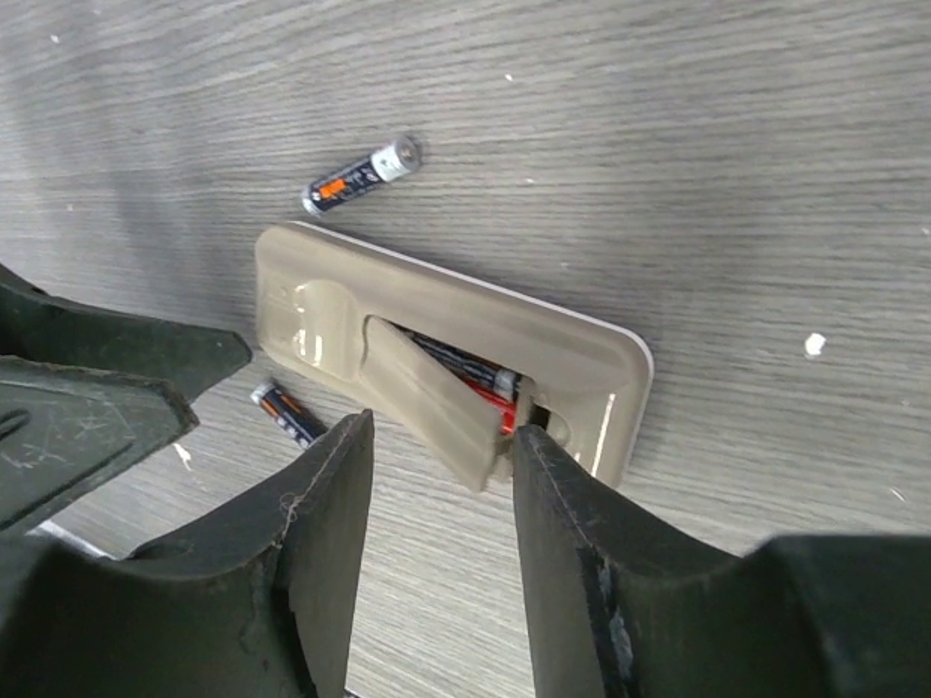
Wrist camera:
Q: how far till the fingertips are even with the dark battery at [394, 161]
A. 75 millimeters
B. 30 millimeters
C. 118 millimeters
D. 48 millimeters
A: A. 75 millimeters
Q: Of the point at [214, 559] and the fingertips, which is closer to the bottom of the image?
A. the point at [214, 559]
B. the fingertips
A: A. the point at [214, 559]
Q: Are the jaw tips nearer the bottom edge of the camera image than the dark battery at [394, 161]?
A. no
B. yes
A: B. yes
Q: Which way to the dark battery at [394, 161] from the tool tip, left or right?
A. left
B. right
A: A. left
